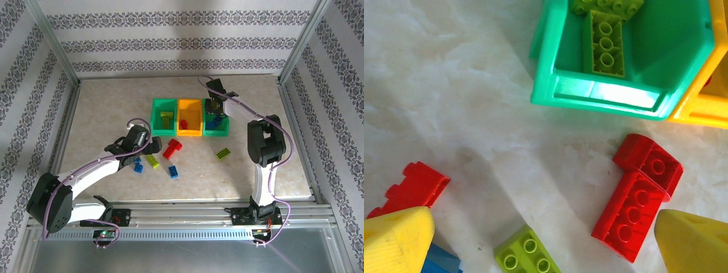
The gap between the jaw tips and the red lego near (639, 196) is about 12 cm.
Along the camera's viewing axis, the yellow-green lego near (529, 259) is 15 cm out.
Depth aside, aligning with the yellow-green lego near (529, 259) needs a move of 1 cm left and 7 cm down.
